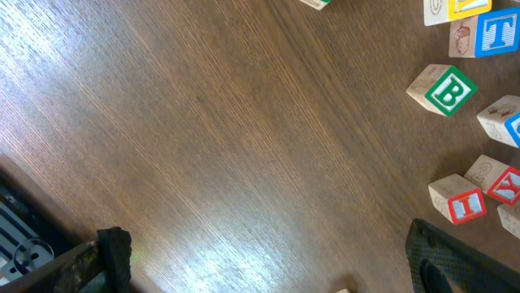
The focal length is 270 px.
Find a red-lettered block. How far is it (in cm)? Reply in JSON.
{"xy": [490, 174], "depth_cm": 24.0}
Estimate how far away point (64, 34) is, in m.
0.236
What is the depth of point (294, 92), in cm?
24.5
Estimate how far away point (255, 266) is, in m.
0.310
